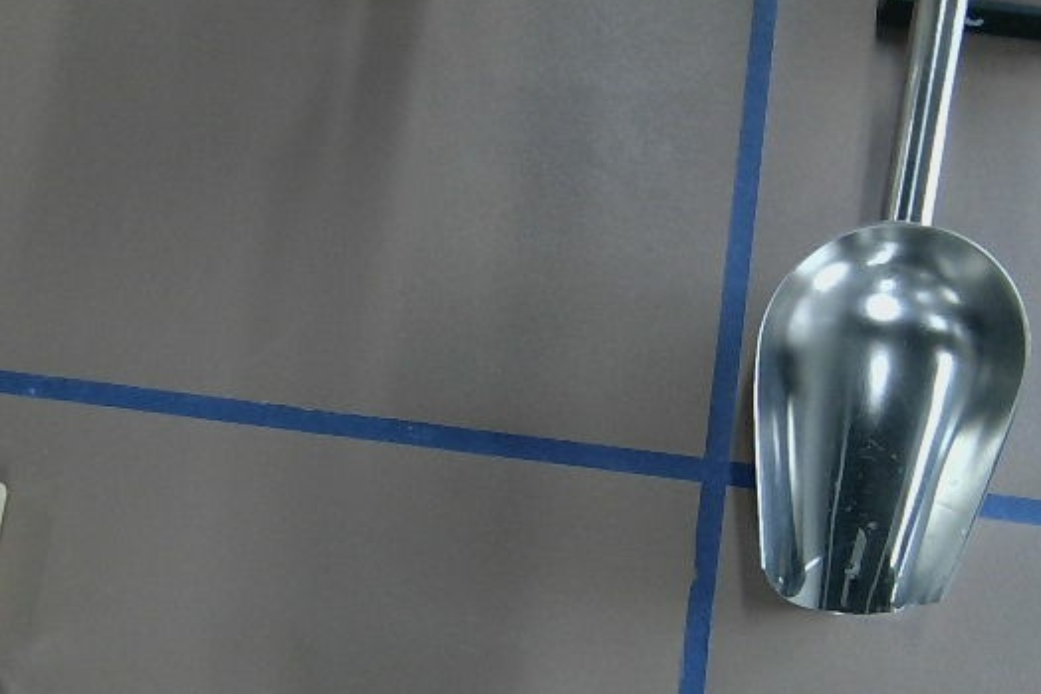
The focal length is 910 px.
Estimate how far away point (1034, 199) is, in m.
0.382
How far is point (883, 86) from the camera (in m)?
0.391
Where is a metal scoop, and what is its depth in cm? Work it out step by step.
Location: (893, 338)
Edge pixels: (796, 269), (1025, 327)
Apparent size = √((1025 − 796)² + (327 − 269)²) = 236 px
True size ≈ 8.5 cm
Distance from the camera = focal length × true size ÷ apparent size = 910 × 8.5 ÷ 236 = 32.8 cm
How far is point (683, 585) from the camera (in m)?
0.368
